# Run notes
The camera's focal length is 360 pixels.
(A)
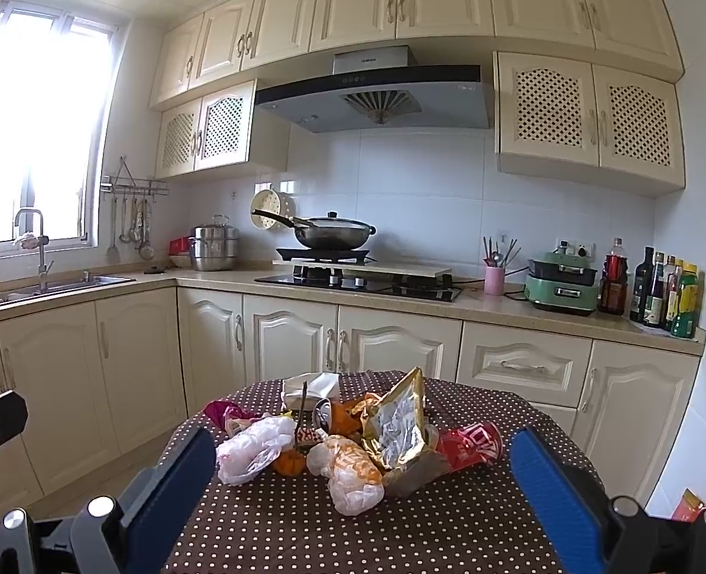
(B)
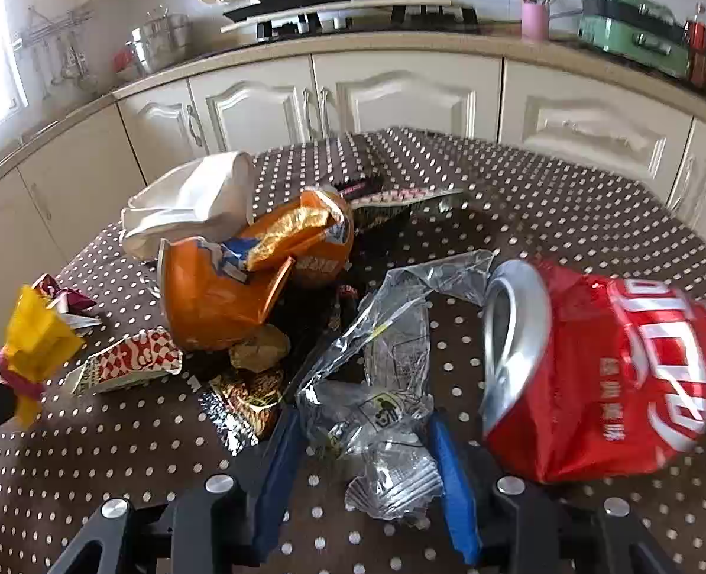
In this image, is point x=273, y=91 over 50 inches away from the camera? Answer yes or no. No
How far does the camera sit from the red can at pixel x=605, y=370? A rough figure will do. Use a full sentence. Along the camera's viewing axis, the red can at pixel x=605, y=370 is 4 inches out.
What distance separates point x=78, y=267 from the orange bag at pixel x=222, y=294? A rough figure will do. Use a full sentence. As the crow flies, point x=78, y=267 to the orange bag at pixel x=222, y=294 is 9 inches.
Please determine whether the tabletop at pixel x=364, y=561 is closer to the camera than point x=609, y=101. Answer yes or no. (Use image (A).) Yes
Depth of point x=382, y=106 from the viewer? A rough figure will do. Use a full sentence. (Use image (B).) Point x=382, y=106 appears at a camera distance of 29 inches.
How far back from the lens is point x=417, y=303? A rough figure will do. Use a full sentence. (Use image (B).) Measured from the camera, point x=417, y=303 is 5 inches away.
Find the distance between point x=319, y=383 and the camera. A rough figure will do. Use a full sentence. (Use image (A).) From the lens, point x=319, y=383 is about 21 inches away.
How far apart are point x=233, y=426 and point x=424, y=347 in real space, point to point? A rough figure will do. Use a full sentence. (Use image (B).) A string stretched from point x=233, y=426 to point x=424, y=347 would measure 3 inches.
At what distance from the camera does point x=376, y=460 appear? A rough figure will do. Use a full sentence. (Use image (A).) The range from the camera to point x=376, y=460 is 14 inches.
